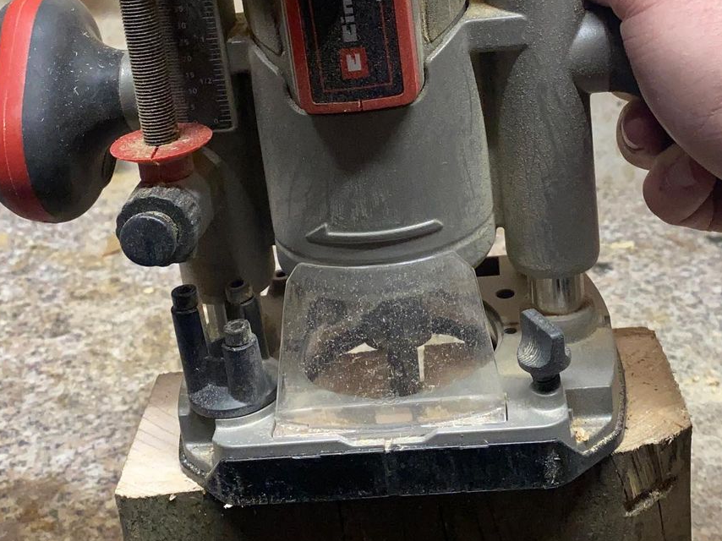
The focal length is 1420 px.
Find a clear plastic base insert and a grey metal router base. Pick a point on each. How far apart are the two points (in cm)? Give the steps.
Clear plastic base insert: at (385, 351), depth ≈ 45.7 cm
Grey metal router base: at (443, 452), depth ≈ 43.1 cm
Offset across the image ≈ 3.1 cm
Depth offset = 45.7 - 43.1 = 2.6 cm
Straight-line distance = √(offset across the image² + depth offset²) = √(3.1² + 2.6²) = 4.0 cm
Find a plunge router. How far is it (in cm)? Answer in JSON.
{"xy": [329, 60], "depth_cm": 42.9}
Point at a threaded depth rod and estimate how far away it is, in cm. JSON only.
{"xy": [147, 52], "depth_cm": 42.2}
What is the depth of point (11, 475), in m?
0.599
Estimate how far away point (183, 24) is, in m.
0.458
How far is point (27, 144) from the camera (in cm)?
44.3
